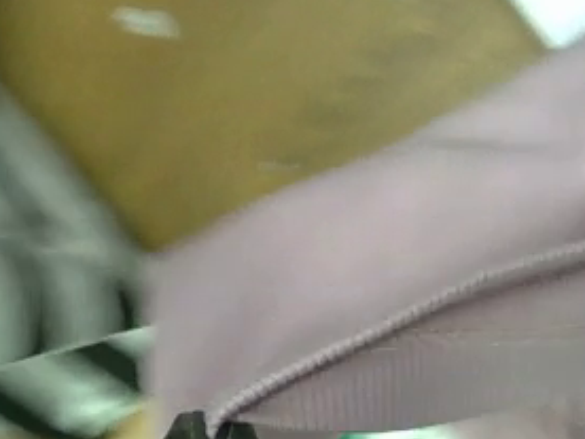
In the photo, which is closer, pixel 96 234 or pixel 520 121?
pixel 520 121

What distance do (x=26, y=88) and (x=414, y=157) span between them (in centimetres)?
18.3

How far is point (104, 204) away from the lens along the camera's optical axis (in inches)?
12.94

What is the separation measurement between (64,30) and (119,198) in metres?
0.071

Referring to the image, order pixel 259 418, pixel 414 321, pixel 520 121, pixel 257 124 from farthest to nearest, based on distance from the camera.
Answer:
1. pixel 257 124
2. pixel 520 121
3. pixel 414 321
4. pixel 259 418

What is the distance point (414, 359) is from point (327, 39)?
6.19 inches

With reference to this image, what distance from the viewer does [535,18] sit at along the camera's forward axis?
0.857ft

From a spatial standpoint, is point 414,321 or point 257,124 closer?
point 414,321

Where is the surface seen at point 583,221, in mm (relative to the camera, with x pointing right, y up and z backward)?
(71, -1, -207)

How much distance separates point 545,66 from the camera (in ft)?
0.768

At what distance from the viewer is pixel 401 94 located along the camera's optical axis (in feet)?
0.955

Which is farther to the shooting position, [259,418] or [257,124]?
[257,124]

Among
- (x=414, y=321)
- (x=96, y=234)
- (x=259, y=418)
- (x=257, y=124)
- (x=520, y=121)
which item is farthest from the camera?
(x=257, y=124)

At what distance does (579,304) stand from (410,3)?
0.140 m

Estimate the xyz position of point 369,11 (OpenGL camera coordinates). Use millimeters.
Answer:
(26, 70, -296)

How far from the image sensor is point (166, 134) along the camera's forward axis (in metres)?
0.320

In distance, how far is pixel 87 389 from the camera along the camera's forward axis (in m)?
0.306

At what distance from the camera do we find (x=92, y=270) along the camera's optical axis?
0.809 feet

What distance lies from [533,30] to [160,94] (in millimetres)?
135

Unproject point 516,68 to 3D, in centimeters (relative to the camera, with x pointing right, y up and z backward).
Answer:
(7.1, 4.7, -27.9)

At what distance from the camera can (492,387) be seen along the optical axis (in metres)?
0.180

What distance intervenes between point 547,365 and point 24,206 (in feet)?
0.522

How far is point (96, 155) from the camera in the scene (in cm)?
33.0
